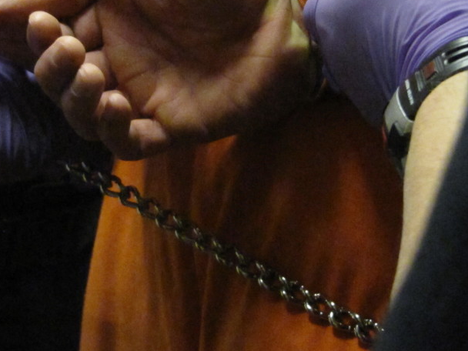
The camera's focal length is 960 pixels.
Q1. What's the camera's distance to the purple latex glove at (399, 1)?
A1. 0.565 m

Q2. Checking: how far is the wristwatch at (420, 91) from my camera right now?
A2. 0.534 m

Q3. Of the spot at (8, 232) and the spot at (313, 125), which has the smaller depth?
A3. The spot at (313, 125)

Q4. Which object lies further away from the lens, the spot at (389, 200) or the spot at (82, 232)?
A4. The spot at (82, 232)

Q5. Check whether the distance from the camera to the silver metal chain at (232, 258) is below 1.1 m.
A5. Yes

